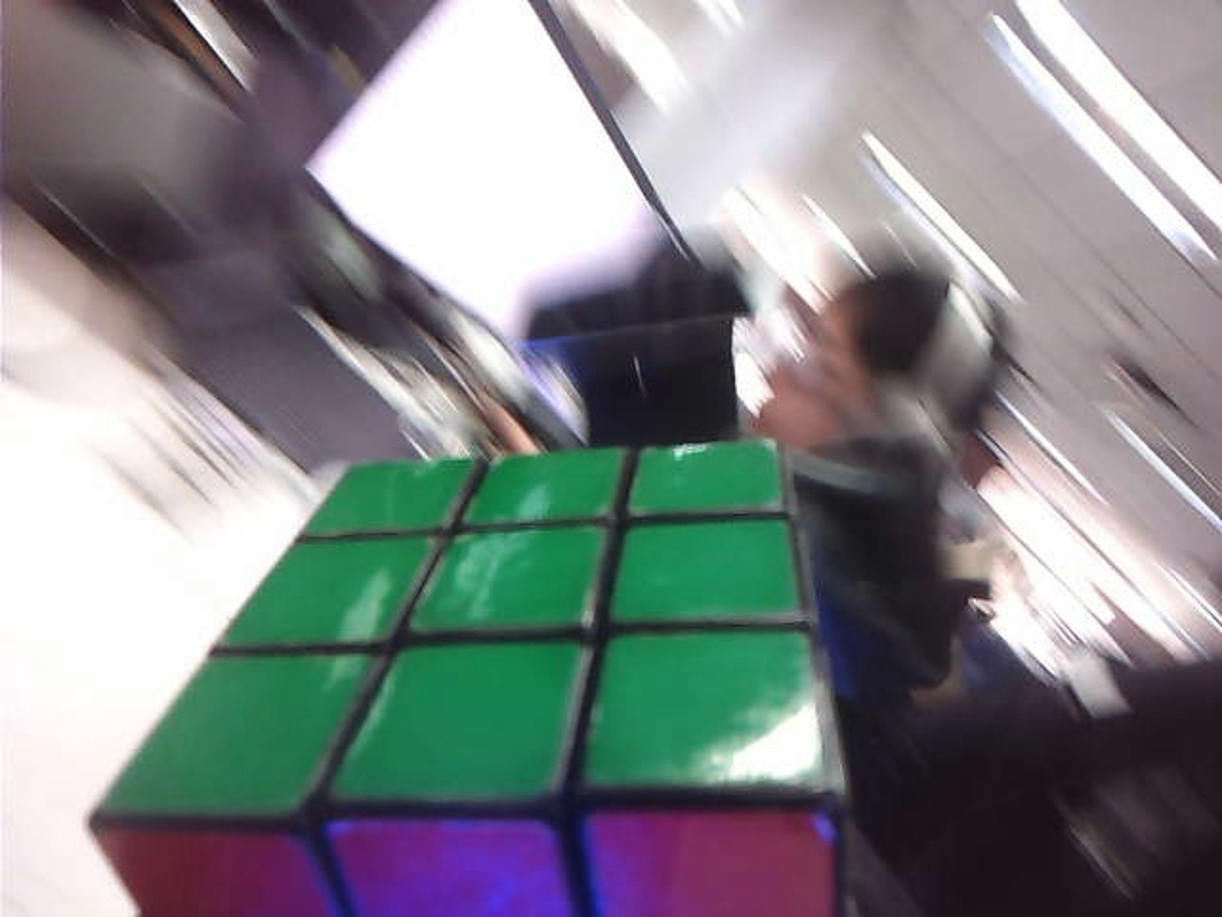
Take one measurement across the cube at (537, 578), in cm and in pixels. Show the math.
Physical size ≈ 1.7 cm
Endpoints: (431, 581), (599, 577)
Apparent size = √((599 − 431)² + (581 − 577)²) = 168 px
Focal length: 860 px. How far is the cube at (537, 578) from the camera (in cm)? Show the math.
Depth = focal length × physical size ÷ apparent size = 860 × 1.7 ÷ 168 = 8.7 cm
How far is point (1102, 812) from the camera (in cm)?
31.5
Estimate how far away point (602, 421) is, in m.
0.25
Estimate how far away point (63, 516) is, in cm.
48.9
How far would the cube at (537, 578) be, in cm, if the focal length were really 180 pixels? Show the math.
Depth = focal length × physical size ÷ apparent size = 180 × 1.7 ÷ 168 = 1.8 cm
